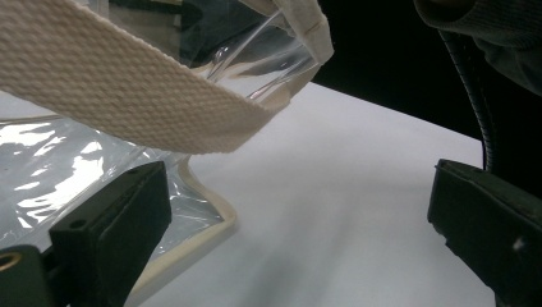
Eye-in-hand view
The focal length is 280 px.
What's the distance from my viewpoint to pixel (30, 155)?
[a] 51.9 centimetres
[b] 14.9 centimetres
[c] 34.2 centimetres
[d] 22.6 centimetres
d
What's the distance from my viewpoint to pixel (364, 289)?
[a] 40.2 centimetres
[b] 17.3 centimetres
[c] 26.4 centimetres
b
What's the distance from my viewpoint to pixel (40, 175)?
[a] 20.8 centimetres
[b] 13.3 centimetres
a
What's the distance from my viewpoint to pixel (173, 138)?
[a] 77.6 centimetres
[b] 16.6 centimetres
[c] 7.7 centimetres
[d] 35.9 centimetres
c
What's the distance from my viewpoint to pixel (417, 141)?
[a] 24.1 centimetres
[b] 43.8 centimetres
b
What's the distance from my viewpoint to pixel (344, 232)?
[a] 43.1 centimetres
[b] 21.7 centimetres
b
